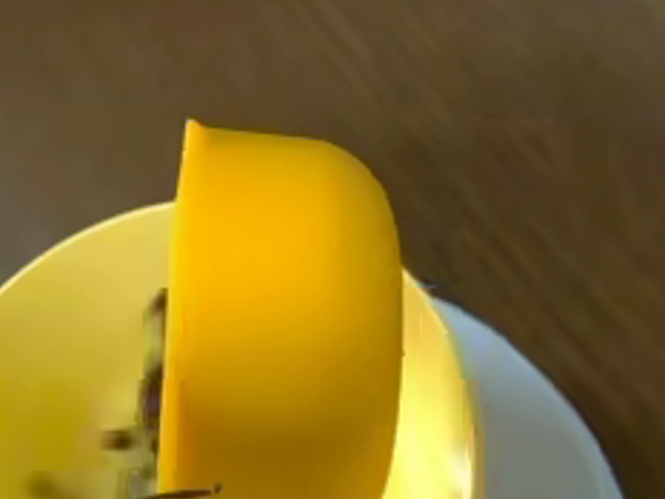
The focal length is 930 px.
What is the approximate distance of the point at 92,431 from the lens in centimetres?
22.7

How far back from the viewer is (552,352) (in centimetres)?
27.4

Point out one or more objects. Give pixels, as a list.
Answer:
- scoop (281, 357)

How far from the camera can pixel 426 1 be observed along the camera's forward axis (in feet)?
1.18

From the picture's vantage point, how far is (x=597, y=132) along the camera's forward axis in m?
0.31

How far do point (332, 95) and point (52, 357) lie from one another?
0.16 meters

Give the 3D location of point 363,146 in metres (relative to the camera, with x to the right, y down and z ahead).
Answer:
(0.010, -0.035, 0.324)

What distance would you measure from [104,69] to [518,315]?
19.0cm

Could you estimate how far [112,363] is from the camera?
22.8cm

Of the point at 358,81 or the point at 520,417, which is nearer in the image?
the point at 520,417

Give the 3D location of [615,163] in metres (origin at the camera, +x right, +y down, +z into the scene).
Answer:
(0.086, -0.027, 0.306)

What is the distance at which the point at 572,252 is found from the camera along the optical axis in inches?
11.44

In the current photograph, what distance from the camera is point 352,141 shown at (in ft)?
1.07

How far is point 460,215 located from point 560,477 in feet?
0.36

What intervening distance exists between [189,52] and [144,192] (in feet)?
0.23

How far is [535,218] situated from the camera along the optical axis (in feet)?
0.98

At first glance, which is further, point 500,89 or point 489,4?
point 489,4

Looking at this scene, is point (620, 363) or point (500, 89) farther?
point (500, 89)
